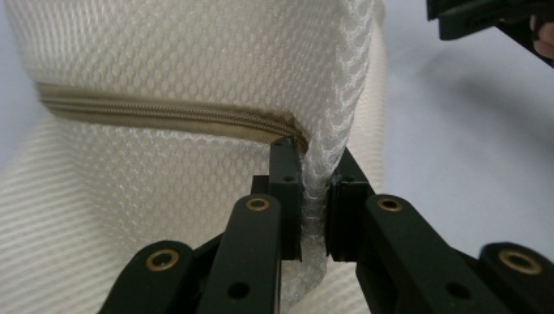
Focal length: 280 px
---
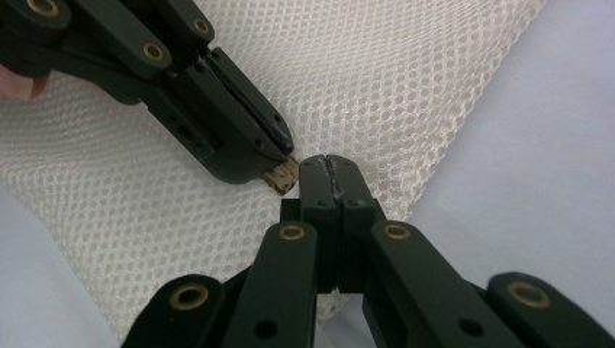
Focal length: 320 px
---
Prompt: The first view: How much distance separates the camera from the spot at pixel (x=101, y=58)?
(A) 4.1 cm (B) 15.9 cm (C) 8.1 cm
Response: B

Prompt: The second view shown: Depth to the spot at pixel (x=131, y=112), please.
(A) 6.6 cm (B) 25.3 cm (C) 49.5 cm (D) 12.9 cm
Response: D

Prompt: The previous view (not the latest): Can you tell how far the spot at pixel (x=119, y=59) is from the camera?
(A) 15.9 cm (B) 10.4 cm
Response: A

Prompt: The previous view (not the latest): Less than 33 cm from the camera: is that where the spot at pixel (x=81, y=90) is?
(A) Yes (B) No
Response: A

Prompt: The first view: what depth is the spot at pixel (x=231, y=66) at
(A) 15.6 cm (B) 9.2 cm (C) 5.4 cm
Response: A

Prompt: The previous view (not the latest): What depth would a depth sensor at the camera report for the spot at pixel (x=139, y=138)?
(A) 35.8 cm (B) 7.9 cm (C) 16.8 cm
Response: C

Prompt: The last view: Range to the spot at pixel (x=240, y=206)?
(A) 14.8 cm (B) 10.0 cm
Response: B

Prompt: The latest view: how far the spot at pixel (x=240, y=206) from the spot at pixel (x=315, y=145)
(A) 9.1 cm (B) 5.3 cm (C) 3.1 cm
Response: C

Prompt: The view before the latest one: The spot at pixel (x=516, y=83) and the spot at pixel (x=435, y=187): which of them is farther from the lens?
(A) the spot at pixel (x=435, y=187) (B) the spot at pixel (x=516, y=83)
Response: B

